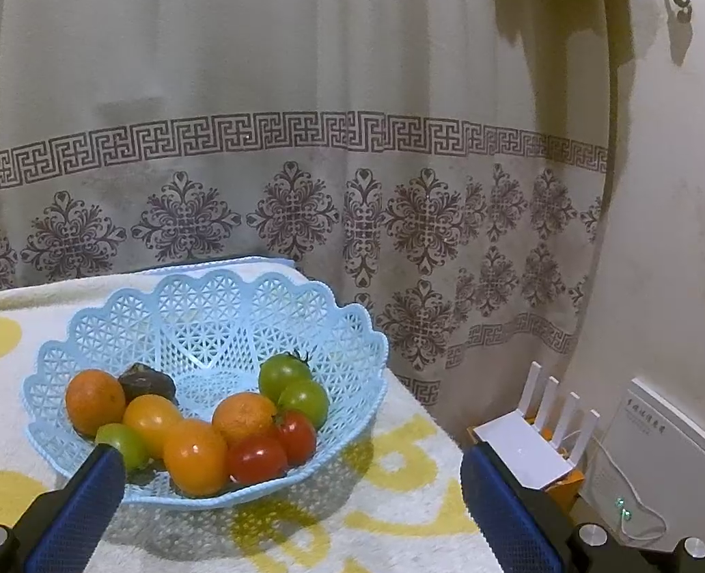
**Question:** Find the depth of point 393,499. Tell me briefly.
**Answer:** Point 393,499 has a depth from the camera of 19.9 centimetres.

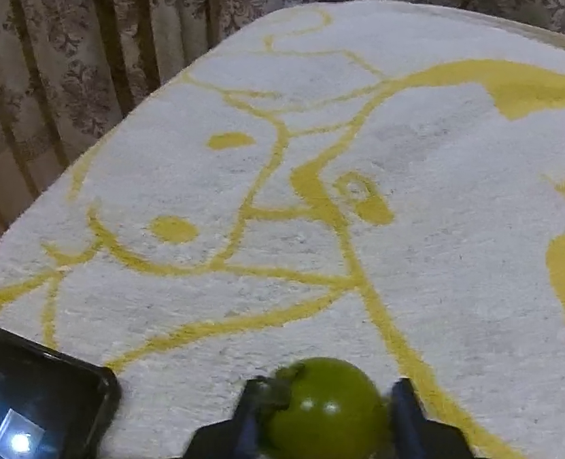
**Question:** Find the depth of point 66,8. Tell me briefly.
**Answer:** Point 66,8 has a depth from the camera of 52.1 centimetres.

